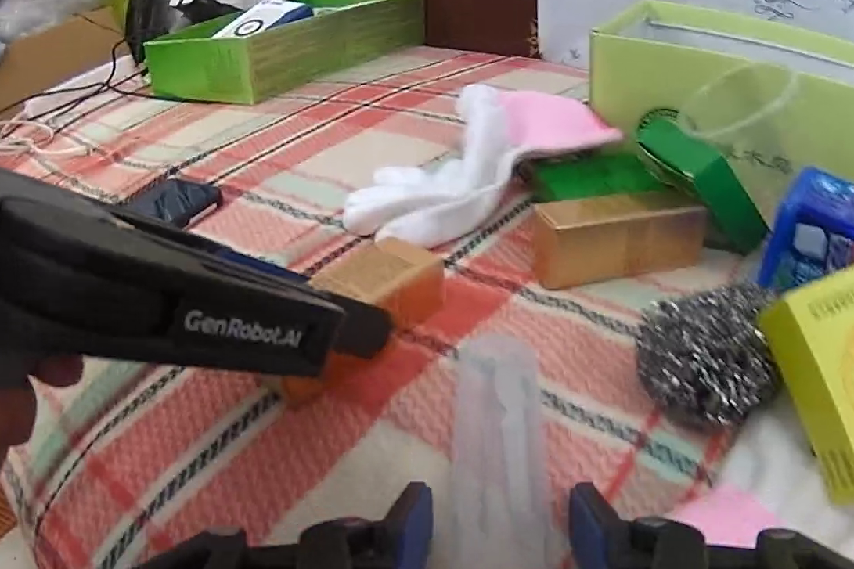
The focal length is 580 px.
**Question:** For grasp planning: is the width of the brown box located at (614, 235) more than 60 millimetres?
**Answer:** no

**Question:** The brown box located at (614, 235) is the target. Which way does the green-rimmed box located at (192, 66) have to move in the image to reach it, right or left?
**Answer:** right

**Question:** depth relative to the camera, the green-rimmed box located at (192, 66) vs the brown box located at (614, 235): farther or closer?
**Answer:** farther

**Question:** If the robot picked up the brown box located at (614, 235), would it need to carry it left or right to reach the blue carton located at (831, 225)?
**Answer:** right

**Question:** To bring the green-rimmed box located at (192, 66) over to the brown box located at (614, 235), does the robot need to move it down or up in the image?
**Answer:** down

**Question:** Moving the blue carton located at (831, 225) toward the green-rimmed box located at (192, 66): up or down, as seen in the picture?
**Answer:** up

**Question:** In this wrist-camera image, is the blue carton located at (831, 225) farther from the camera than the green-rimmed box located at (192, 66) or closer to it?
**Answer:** closer

